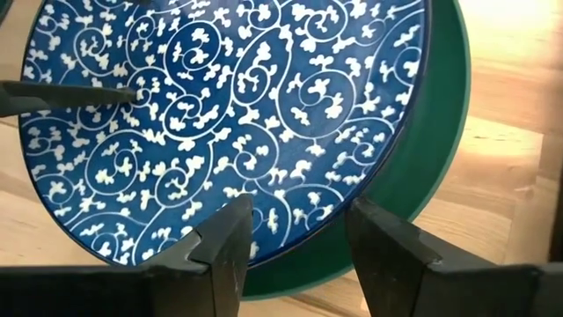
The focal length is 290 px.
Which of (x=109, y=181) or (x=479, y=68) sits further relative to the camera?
(x=479, y=68)

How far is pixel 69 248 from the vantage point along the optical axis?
187mm

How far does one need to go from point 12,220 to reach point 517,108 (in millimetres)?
340

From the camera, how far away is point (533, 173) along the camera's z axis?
169mm

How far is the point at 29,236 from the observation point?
0.192 metres

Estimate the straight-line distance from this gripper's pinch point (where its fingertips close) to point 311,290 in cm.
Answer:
8.6

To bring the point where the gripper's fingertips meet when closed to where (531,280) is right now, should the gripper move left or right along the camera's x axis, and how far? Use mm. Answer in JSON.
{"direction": "right", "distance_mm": 21}

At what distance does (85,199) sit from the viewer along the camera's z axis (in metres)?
0.140

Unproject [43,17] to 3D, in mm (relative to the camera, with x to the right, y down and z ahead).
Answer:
(-133, -78, 160)

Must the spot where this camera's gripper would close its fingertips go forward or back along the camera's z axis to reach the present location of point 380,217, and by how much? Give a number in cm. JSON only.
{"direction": "back", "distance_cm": 2.8}

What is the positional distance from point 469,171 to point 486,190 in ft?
0.048

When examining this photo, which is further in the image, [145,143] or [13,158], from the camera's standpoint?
[13,158]

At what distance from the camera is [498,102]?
17.7 cm

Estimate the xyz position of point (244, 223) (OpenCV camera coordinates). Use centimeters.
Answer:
(-1.1, 2.0, 8.7)

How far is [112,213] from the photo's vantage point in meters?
0.136

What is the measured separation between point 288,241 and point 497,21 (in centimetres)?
20.2

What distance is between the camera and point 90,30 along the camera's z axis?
0.524ft

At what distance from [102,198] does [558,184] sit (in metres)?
0.252

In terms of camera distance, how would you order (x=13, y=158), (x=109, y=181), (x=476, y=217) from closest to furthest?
(x=109, y=181), (x=476, y=217), (x=13, y=158)

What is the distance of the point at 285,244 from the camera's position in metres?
0.105

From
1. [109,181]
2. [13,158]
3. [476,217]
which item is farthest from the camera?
[13,158]

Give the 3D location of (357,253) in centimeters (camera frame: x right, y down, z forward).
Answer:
(2.5, 3.1, 9.1)

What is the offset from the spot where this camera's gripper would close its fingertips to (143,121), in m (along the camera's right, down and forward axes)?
(-0.082, -0.037, 0.041)

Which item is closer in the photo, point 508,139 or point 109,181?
point 109,181

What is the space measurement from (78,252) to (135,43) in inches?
5.49

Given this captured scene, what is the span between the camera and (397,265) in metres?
0.067

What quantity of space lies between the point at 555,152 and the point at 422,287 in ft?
0.585
